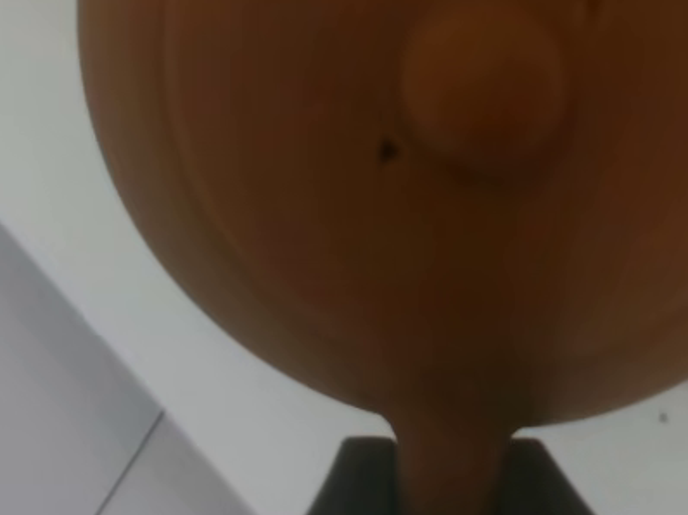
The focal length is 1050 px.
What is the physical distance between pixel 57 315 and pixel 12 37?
0.323 ft

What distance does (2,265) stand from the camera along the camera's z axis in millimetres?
290

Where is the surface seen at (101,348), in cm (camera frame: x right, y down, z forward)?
(-7.1, 2.6, 32.0)

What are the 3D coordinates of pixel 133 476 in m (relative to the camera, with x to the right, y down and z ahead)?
(-0.066, 0.069, 0.348)

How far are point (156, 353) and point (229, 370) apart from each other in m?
0.021

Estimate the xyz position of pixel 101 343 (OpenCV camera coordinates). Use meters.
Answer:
(-0.071, 0.025, 0.318)

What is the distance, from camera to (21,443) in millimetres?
314

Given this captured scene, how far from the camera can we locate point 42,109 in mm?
248

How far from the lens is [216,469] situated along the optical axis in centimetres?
34.5

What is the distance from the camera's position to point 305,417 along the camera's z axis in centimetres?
30.9

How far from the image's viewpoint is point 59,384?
317 mm

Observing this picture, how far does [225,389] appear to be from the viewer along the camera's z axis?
310 mm

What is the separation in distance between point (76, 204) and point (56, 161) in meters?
0.014

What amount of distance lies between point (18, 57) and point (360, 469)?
16.5 cm

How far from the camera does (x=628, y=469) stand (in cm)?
27.3

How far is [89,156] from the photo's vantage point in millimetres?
256
